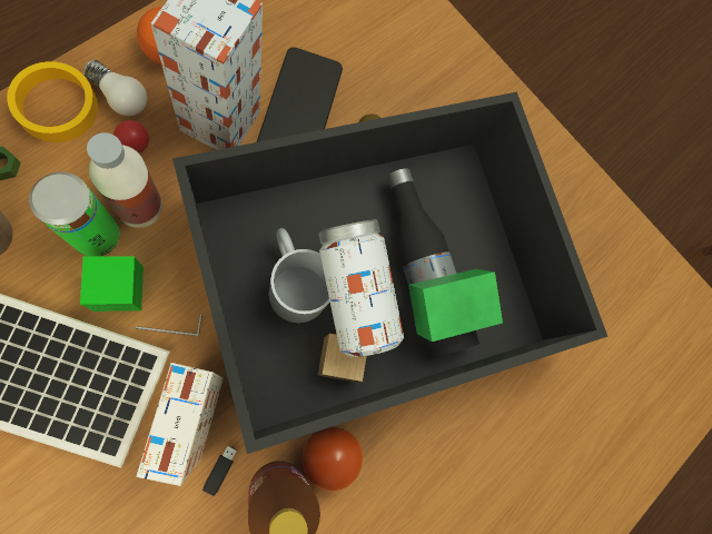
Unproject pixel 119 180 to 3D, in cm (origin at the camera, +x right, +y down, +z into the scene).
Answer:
(-22.9, -8.3, 53.5)

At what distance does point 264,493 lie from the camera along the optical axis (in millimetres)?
487

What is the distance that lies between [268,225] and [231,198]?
0.184 feet

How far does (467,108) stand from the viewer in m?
0.637

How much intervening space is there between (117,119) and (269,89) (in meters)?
0.194

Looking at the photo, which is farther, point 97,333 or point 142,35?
point 142,35

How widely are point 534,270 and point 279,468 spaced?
1.265 feet

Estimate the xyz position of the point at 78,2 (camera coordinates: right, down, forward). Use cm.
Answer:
(-84.0, -80.0, 167.4)

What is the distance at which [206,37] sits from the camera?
1.633ft

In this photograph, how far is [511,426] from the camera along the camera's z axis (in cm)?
68.6

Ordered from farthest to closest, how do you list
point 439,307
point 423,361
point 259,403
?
point 423,361 > point 259,403 > point 439,307

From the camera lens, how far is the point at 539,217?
2.153 ft

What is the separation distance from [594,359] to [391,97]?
44.4 centimetres

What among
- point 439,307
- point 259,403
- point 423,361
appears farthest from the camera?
point 423,361

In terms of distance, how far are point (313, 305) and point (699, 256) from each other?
171.5 cm

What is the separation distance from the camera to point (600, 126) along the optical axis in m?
1.920

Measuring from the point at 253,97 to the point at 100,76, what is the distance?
0.603ft

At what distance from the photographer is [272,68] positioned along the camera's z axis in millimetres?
735

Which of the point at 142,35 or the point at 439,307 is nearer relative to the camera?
the point at 439,307

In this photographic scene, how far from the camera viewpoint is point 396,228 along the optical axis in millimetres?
714

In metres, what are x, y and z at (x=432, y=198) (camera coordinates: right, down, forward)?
(0.101, -0.091, 0.732)

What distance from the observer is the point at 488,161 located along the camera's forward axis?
0.735 metres
